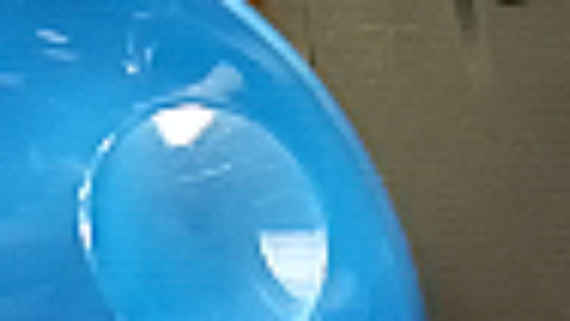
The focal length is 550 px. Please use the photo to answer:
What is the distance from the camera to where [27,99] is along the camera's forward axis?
0.175 m

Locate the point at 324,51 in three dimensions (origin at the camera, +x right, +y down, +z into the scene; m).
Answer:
(0.035, -0.096, 0.472)

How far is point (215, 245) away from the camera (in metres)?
0.181

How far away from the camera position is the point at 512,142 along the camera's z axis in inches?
15.62

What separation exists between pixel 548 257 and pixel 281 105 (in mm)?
302

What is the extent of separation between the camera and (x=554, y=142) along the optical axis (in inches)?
15.13

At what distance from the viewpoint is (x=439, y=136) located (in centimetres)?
42.0

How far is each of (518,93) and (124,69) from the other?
1.045 feet

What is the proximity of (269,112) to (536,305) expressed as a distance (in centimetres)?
30.1

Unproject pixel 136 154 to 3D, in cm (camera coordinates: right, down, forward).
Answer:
(-5.1, -0.2, 19.0)

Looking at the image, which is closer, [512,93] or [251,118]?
[251,118]

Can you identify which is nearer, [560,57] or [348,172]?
[348,172]

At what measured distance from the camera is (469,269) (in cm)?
39.8

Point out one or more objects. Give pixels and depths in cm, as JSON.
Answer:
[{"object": "blue bowl", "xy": [100, 172], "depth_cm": 19.5}]

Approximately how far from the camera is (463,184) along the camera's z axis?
0.407 metres

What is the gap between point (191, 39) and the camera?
0.148 meters

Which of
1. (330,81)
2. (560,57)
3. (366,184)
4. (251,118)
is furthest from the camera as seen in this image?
(330,81)

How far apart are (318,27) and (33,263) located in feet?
1.143
